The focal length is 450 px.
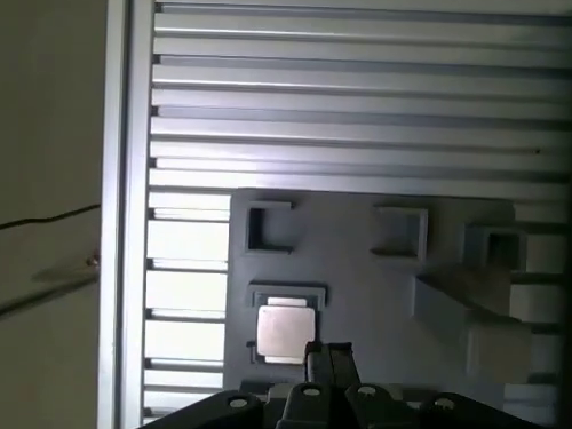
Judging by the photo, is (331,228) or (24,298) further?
(24,298)

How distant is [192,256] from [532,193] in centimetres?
26.8

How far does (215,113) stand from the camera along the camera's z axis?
35.2 centimetres

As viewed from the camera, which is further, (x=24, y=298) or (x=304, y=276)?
(x=24, y=298)

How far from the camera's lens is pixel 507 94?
343 millimetres

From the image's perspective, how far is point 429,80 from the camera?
34.5cm

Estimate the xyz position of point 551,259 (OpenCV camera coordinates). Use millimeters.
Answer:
(207, 35, 344)

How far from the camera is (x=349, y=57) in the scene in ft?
1.141

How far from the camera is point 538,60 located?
1.121ft

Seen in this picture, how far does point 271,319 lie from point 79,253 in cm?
102.5

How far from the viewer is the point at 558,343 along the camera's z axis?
1.131 feet

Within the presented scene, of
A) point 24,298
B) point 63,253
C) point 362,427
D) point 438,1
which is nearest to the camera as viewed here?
point 362,427

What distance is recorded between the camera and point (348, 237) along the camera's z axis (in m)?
0.344

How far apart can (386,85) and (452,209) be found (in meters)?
0.108

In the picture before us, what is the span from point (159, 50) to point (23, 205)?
1051 mm

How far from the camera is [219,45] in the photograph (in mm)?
351

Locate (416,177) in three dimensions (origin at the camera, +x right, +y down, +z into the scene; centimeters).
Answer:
(10.1, -2.8, 34.7)

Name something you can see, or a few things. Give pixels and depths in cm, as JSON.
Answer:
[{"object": "grey fixture", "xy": [384, 287], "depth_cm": 34.3}]
